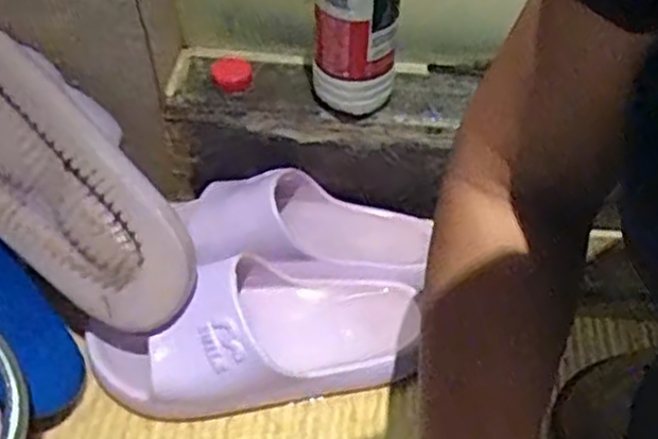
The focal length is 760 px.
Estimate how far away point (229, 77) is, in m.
0.60
